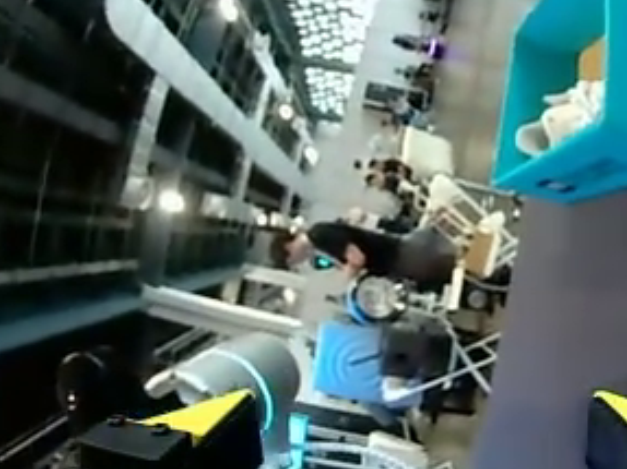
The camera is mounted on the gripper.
Q1. Pixel x=171, y=258 — depth? [feet]
A1. roughly 24.2 ft

Q2. Find the depth of pixel x=372, y=319. [feet]
A2. roughly 11.1 ft

Q3. Using depth, how far is pixel x=171, y=258 from pixel x=529, y=430? [feet]
A3. roughly 23.7 ft

Q4. From the camera, how far is pixel x=560, y=86? [feet]
A4. roughly 2.3 ft

